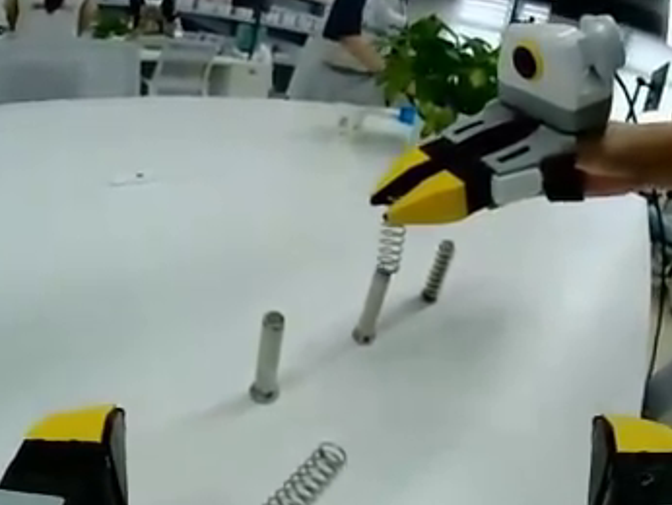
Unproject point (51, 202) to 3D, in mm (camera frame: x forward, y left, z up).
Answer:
(372, 314, 48)

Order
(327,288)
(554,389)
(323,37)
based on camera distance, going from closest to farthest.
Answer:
(554,389) < (327,288) < (323,37)

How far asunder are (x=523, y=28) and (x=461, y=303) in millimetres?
247

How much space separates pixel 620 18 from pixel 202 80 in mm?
4690

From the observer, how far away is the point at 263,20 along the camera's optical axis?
3747mm

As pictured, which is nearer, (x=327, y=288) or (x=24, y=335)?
(x=24, y=335)

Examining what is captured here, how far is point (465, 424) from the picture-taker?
0.772ft

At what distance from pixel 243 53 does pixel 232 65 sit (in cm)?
98.3

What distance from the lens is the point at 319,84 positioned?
1548mm

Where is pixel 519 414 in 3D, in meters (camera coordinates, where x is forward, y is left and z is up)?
(0.247, -0.123, -0.113)

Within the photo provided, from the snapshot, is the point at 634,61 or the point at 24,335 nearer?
the point at 24,335

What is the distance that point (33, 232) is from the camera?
1.033ft

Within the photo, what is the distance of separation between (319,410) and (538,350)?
0.20 metres

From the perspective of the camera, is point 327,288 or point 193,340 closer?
point 193,340

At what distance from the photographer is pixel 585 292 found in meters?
0.44

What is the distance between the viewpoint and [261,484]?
177mm

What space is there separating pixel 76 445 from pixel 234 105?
1122mm

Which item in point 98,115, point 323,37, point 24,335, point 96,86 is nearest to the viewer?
point 24,335

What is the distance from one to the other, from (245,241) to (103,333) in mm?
181

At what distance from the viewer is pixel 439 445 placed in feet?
0.71

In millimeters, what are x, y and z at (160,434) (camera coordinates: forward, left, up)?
(188, 93, -96)

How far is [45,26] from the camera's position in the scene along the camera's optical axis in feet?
5.10

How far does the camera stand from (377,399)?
24.6 cm
